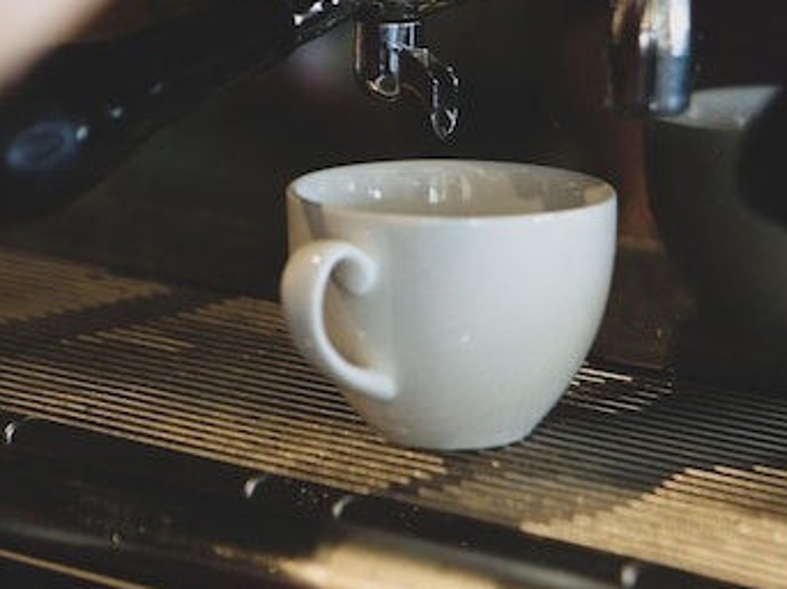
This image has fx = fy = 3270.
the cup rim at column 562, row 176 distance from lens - 85.9 cm.
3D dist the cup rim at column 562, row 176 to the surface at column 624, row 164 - 4.6 cm.
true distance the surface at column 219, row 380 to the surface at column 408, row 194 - 7.3 cm.
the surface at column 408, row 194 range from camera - 86.9 cm.
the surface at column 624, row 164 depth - 90.1 cm.
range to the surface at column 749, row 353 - 87.3 cm.
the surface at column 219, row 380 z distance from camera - 88.1 cm.
